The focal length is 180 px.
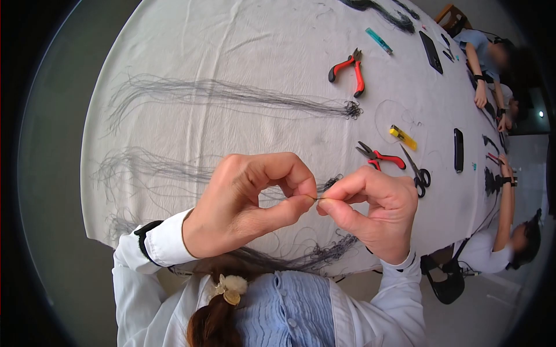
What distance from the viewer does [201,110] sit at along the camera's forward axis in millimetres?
238

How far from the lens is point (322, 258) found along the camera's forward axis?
11.30 inches

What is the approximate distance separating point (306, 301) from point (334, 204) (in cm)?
13.9

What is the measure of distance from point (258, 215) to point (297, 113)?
199 millimetres

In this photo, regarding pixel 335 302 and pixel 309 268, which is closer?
pixel 335 302

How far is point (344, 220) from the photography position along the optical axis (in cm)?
13.0

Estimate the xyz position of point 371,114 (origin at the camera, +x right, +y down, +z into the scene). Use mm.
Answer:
(154, -115, 296)

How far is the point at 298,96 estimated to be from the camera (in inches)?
10.53

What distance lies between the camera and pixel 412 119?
318mm

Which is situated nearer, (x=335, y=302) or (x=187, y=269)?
(x=335, y=302)

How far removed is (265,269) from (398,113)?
398 mm

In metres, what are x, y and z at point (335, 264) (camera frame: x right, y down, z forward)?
(0.086, 0.166, 0.294)

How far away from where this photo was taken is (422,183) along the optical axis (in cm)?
32.8

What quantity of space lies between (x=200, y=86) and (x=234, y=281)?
286 mm

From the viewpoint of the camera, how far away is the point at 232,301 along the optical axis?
0.492 ft

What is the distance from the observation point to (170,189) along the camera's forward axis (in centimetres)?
23.4

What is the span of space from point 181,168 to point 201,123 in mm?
76

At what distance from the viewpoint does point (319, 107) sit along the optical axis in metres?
0.27

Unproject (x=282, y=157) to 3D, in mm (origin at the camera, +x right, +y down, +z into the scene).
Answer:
(-5, -13, 125)

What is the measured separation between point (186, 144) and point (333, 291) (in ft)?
1.01
